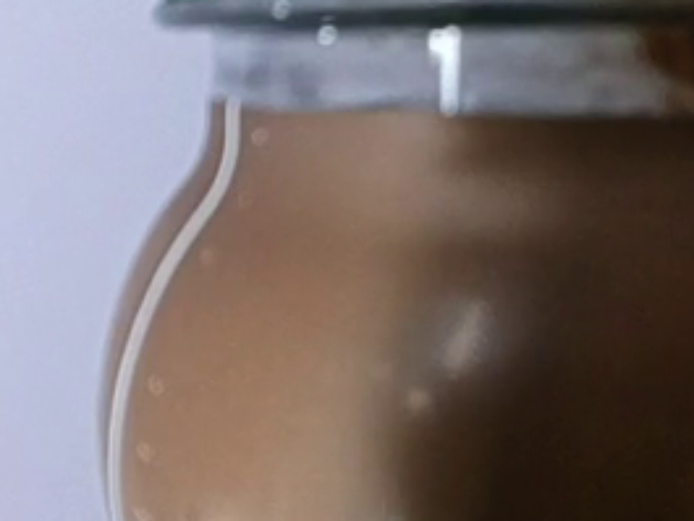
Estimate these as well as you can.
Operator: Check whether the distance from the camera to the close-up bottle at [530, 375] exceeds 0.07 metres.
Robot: Nope.
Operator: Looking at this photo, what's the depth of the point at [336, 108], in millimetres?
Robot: That's 52 millimetres.
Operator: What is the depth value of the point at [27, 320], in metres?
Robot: Estimated at 0.546 metres.
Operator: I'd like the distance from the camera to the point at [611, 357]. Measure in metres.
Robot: That's 0.047 metres.
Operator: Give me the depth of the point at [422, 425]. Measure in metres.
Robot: Approximately 0.047 metres.
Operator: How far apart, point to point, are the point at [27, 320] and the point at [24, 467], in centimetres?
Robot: ~9.4 centimetres
